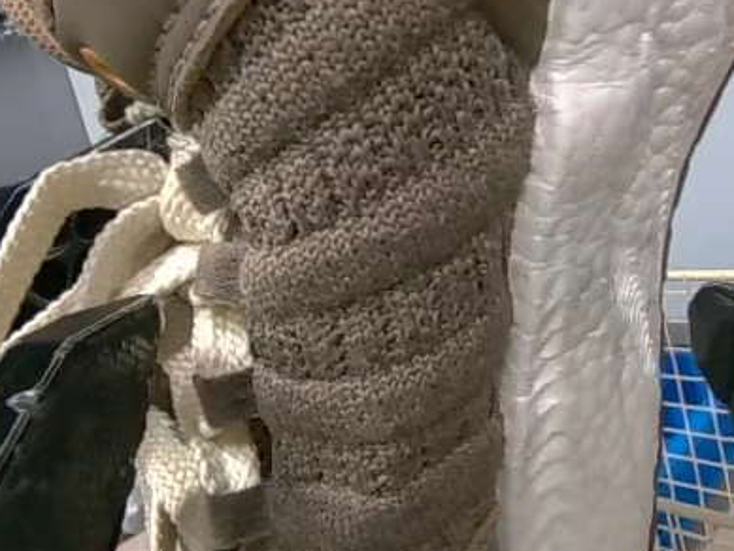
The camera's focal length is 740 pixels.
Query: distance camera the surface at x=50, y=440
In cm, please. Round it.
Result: Approx. 7 centimetres
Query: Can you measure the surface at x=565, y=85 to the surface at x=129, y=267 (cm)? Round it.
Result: Approx. 7 centimetres
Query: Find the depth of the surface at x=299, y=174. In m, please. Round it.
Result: Approx. 0.07 metres
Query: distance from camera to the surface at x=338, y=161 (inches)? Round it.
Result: Approx. 3 inches
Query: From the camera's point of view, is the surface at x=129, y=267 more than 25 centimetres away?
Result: No
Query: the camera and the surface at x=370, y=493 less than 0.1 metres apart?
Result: Yes
